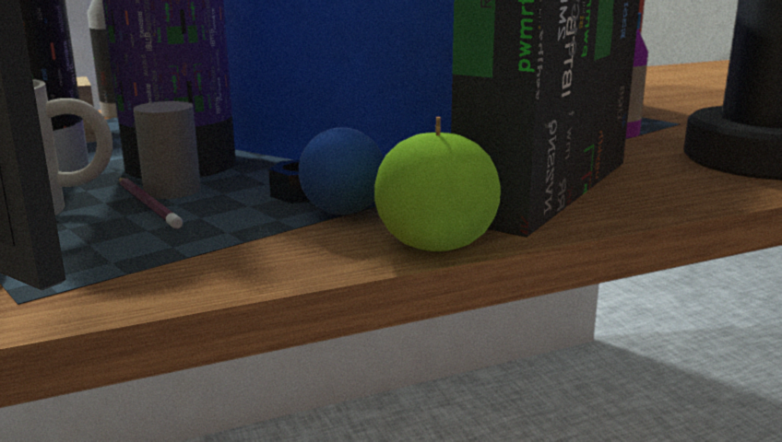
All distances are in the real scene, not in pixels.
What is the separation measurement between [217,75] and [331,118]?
93 millimetres

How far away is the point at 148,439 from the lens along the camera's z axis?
1.275 metres

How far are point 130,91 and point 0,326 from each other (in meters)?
0.248

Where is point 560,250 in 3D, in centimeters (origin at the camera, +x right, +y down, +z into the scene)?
(9.9, 1.7, 44.4)

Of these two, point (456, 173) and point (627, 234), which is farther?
point (627, 234)

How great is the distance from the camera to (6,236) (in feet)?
0.696

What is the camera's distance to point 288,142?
0.625m

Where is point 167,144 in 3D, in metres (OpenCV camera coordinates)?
(-0.154, -0.053, 0.519)

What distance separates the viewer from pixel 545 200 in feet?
1.546

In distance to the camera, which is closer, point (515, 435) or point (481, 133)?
point (481, 133)

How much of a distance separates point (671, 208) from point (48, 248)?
1.354 feet

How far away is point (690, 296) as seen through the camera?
1823 millimetres

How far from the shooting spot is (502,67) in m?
0.433

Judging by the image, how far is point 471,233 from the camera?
0.417 meters

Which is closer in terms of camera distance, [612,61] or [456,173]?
[456,173]

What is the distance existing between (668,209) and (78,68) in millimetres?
853

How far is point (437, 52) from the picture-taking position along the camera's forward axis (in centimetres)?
52.7
